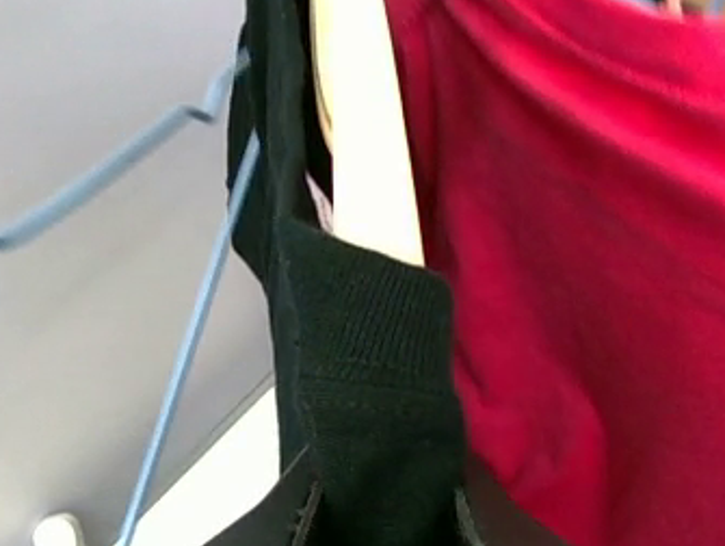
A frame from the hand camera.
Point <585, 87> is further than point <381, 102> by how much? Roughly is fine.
11cm
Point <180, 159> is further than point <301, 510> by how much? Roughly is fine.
47cm
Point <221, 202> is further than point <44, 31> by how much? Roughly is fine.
16cm
